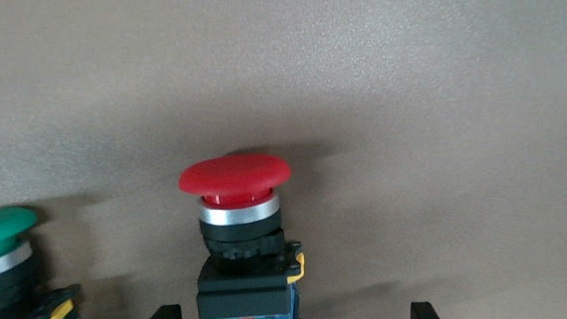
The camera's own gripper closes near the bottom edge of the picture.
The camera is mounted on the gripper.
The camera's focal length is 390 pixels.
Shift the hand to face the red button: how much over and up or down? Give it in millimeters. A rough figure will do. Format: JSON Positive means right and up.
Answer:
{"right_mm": -19, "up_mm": 59}
